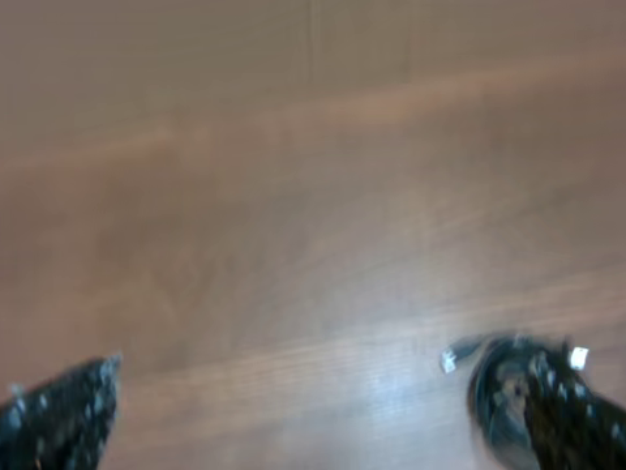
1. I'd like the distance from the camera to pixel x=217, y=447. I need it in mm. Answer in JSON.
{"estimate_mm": 421}
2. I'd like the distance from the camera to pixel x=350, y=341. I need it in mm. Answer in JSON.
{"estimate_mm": 462}
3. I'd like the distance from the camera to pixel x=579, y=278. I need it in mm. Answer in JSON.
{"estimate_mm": 479}
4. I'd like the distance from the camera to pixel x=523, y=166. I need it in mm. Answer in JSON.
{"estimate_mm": 559}
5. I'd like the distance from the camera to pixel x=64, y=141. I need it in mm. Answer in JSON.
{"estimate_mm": 630}
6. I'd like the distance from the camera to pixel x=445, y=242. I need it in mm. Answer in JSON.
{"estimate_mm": 512}
